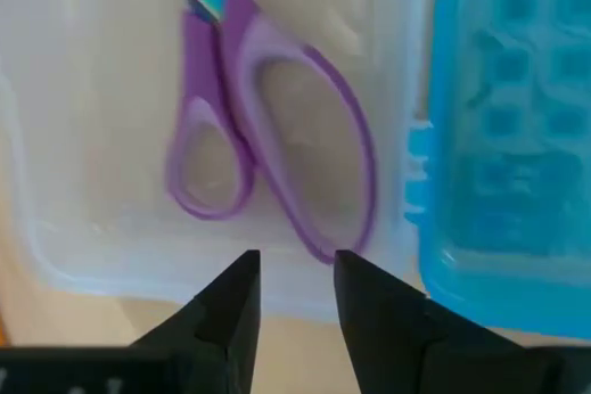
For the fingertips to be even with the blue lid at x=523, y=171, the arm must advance 2.2 cm.
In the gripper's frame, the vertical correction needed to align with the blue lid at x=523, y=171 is 2.3 cm up.
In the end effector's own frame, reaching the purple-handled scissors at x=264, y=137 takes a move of 1.1 cm to the left, 3.1 cm up and 4.0 cm forward.
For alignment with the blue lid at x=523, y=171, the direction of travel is right.
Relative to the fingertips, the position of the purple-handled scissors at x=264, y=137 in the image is higher.
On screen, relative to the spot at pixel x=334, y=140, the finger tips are lower.
